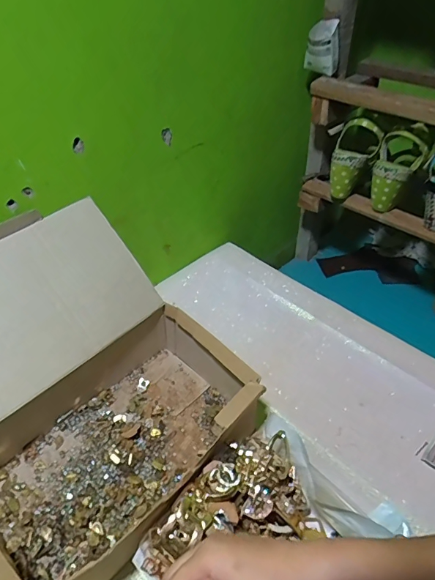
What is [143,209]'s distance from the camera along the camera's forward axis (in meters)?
0.689

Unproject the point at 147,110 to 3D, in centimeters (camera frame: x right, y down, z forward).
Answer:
(-10.3, -26.5, 61.6)

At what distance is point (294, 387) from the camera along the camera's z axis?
0.631 meters

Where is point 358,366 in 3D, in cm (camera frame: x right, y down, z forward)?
(21.7, 11.8, 64.1)

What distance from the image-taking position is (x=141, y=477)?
1.722 feet

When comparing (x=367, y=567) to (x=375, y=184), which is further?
(x=375, y=184)

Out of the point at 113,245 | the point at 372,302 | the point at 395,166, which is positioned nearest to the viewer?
the point at 113,245

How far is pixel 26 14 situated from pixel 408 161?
71.8 cm

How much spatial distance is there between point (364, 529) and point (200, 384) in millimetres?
290

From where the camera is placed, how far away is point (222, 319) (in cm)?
71.5

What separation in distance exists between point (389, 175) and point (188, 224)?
362 mm

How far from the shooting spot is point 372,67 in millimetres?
797

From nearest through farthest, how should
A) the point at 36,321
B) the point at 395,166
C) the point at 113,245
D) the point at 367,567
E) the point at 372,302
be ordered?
1. the point at 367,567
2. the point at 36,321
3. the point at 113,245
4. the point at 395,166
5. the point at 372,302

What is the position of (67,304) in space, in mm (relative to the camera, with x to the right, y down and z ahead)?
(-197, 19, 548)

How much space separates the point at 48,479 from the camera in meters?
0.529

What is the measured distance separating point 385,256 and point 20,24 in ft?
2.911

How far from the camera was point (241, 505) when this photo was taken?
449 mm

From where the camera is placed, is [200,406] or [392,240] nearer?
[200,406]

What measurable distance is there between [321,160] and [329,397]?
510 mm

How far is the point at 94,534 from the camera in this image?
459 mm

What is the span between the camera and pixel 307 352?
2.204 ft

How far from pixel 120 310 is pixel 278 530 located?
33.3 cm
